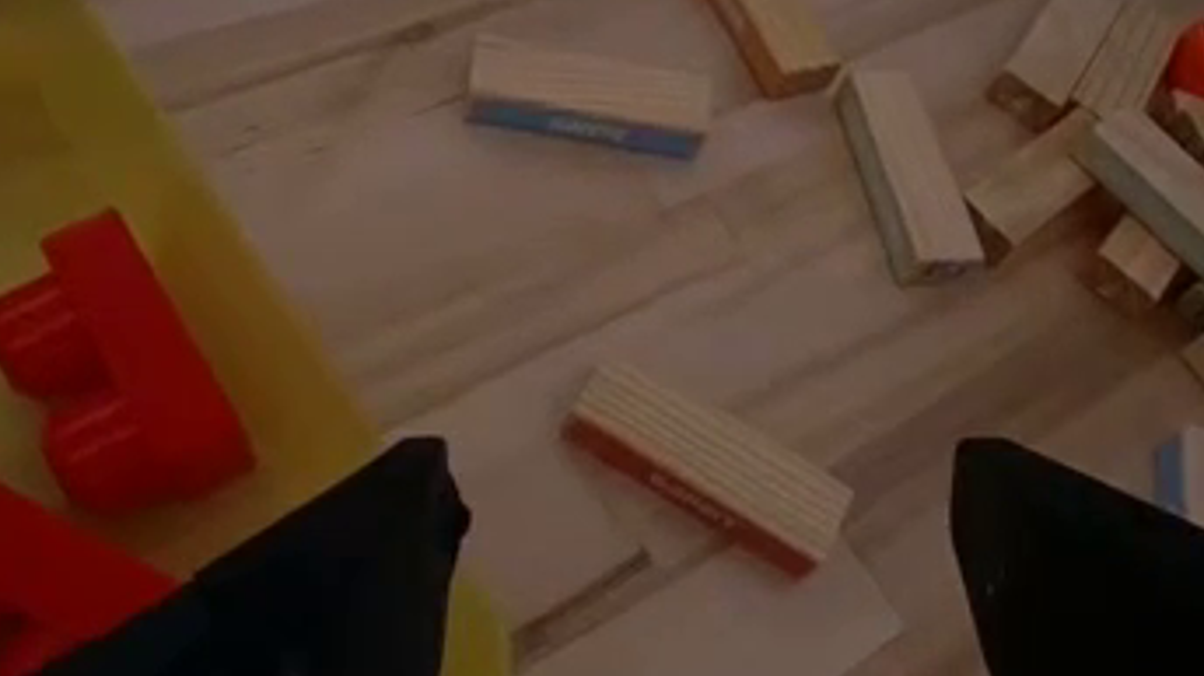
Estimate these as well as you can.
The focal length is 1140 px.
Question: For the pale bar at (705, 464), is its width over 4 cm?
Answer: No.

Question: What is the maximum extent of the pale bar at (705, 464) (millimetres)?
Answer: 76

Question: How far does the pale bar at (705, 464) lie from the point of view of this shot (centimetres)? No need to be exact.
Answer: 29

